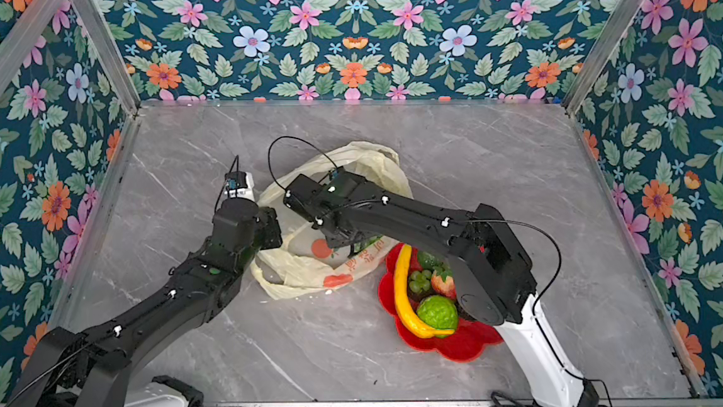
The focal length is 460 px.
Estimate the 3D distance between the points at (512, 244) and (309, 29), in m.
0.707
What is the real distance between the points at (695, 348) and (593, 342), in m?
0.200
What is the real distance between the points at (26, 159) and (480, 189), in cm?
94.1
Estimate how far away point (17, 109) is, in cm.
83.9
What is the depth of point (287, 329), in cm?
86.7
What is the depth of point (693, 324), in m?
0.869
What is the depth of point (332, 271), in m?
0.869
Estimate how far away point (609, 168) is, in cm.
112.2
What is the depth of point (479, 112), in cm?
123.5
